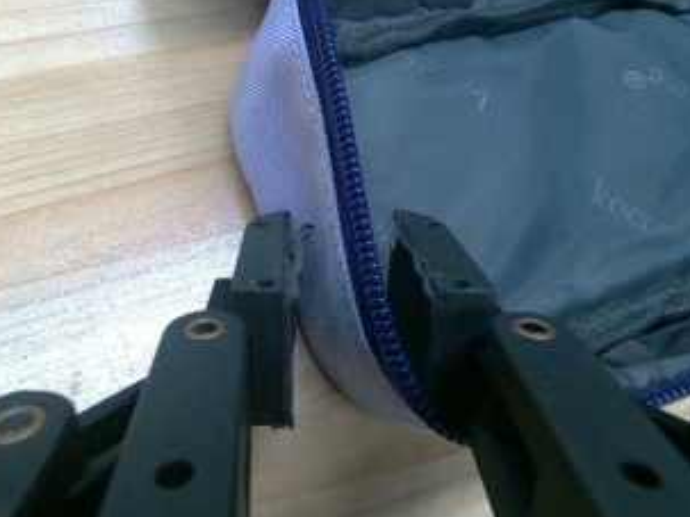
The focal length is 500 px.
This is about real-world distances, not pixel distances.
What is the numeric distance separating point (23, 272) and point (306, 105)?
6.8 centimetres

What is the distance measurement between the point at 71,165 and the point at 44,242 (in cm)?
2.0

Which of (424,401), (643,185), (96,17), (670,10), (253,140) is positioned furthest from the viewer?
(670,10)

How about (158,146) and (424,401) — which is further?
(158,146)

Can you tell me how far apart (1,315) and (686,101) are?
0.658ft

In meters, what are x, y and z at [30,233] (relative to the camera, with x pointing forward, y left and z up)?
(0.101, 0.067, 0.005)

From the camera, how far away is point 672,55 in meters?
0.172

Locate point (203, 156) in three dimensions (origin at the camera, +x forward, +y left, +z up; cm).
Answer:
(11.8, 3.4, 2.5)

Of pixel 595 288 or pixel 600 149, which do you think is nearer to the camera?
pixel 595 288

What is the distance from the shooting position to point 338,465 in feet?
0.335

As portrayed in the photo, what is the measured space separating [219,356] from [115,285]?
0.051 m

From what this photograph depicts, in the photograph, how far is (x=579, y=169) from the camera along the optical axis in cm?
14.5

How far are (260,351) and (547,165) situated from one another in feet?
0.345

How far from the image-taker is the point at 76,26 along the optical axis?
0.121 meters

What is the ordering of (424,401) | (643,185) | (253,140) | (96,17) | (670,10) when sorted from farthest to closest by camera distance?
1. (670,10)
2. (643,185)
3. (96,17)
4. (253,140)
5. (424,401)

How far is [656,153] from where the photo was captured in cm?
15.4

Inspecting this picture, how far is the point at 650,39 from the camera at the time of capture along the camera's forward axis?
0.171 metres

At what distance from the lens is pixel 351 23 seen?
0.452 feet

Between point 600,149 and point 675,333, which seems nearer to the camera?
point 675,333

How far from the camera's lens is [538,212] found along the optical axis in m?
0.127

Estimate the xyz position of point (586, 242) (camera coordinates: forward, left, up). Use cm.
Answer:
(12.7, -6.0, 0.4)

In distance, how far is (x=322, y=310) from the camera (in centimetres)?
9.0

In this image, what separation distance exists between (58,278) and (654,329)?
0.440 ft
